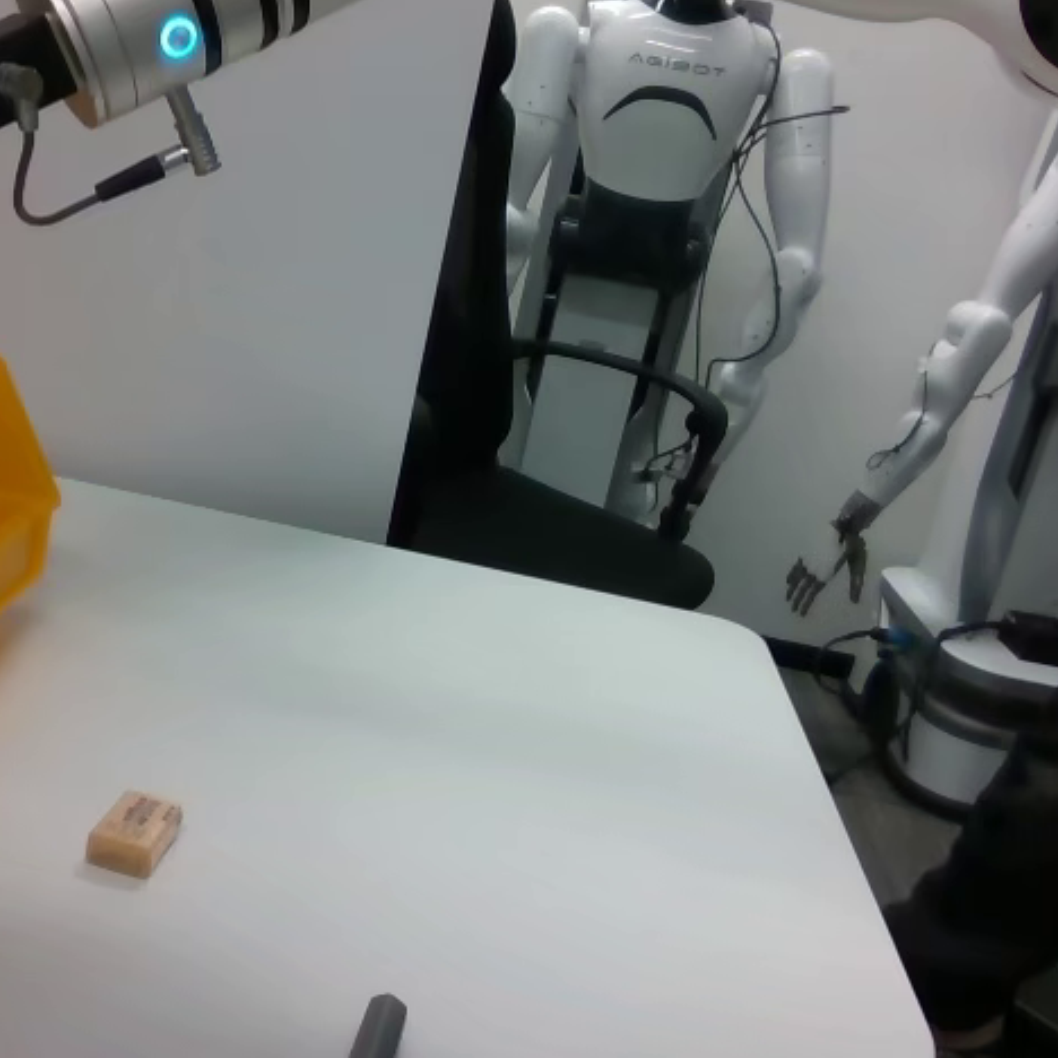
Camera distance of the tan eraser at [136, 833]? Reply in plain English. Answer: About 454 millimetres from the camera.
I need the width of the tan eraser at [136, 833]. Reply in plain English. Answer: It measures about 23 millimetres.
